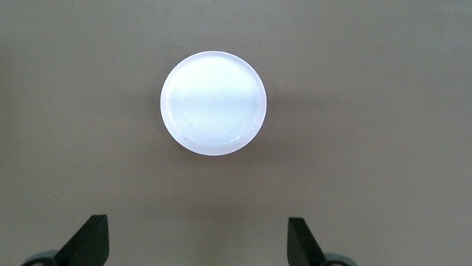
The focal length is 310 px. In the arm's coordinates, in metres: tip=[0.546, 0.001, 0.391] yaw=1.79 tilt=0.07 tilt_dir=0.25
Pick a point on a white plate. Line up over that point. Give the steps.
White plate: pixel (213, 95)
Spot straight below the gripper: (212, 106)
Offset right in the picture ≈ 0.002 m
Offset up in the picture ≈ 0.019 m
Picture right, in the arm's axes = (cos(yaw), sin(yaw)) = (cos(1.79), sin(1.79)) = (-0.217, 0.976)
Picture up, in the arm's axes = (-sin(yaw), cos(yaw)) = (-0.976, -0.217)
Move = offset right * picture right + offset up * picture up = 0.002 * (-0.217, 0.976) + 0.019 * (-0.976, -0.217) = (-0.019, -0.002) m
Goal = tip + move = (0.546, 0.001) + (-0.019, -0.002) = (0.527, -0.001) m
Length of the move = sqrt((-0.019)^2 + (-0.002)^2) = 0.019 m
Already lined up (within 0.02 m)? 0.019 < 0.02, so yes
